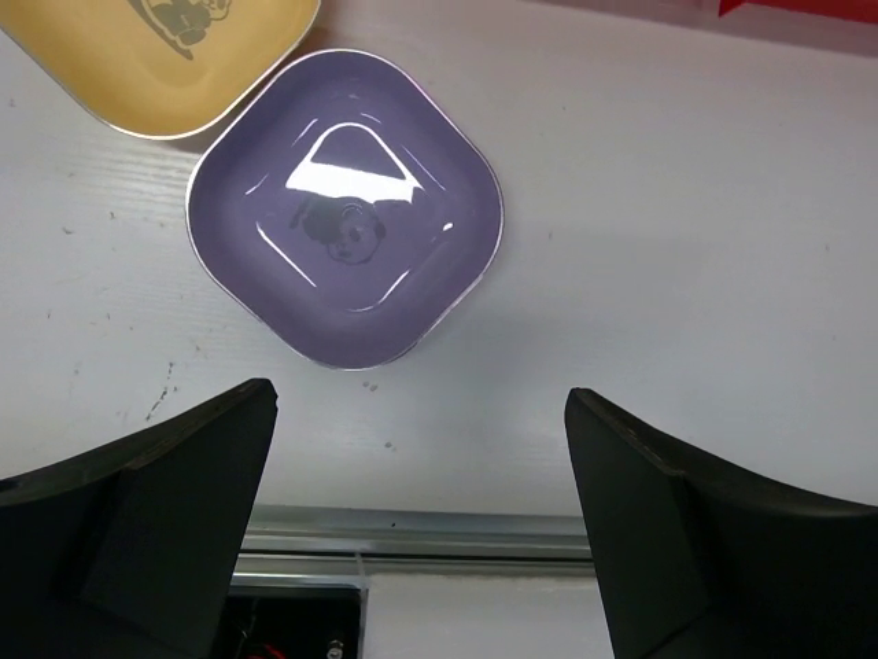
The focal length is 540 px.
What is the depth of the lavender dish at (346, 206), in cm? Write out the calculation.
Actual size ≈ 14.6 cm
Opposite edges: (245, 111), (446, 313)
Size in pixels = √((446 − 245)² + (313 − 111)²) = 285 px
Depth = focal length × actual size ÷ size in pixels = 540 × 14.6 ÷ 285 = 27.7 cm
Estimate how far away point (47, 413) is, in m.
0.313
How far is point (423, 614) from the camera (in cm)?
35.9
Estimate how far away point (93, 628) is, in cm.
7.6
